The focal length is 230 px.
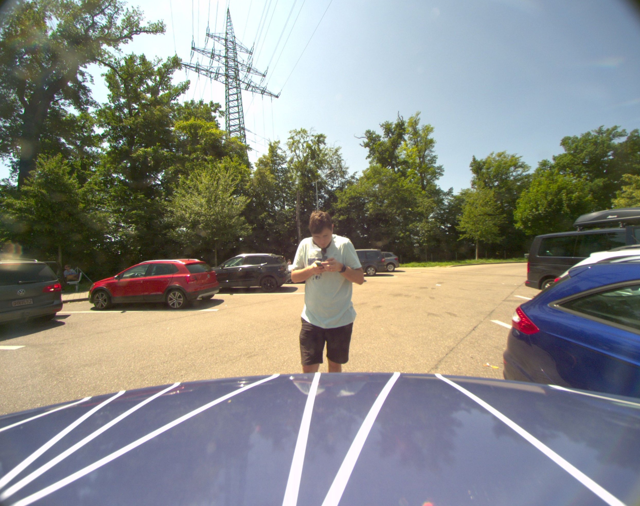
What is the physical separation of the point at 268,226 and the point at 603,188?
220ft

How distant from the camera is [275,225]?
2348 centimetres

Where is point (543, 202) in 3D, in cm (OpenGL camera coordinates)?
(2329, 524, -2455)

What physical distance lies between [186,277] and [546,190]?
109 ft

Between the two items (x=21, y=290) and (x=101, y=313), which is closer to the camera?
(x=21, y=290)

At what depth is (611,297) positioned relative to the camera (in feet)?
4.60

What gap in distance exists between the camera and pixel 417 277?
14206 mm

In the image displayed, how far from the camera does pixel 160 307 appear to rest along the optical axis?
22.4 ft

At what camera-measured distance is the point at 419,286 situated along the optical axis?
1072 centimetres

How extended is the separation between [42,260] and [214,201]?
11.9m

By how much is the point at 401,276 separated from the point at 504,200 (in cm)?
3316

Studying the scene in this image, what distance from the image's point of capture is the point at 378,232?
27.0 m

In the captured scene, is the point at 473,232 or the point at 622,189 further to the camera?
the point at 473,232

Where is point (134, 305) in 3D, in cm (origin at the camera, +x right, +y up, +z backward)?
(-547, -156, -687)

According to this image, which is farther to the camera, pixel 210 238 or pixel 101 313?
pixel 210 238

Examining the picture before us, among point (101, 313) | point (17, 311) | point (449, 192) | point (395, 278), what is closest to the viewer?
point (17, 311)

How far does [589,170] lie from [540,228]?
119 feet

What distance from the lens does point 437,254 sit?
3617cm

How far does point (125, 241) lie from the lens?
19775 mm

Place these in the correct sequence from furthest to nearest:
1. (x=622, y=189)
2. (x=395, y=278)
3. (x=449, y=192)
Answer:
(x=449, y=192)
(x=622, y=189)
(x=395, y=278)

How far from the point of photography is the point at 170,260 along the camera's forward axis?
20615 millimetres

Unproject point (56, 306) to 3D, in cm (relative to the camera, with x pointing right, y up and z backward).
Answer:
(-652, -132, -574)

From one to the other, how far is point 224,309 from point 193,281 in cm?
124
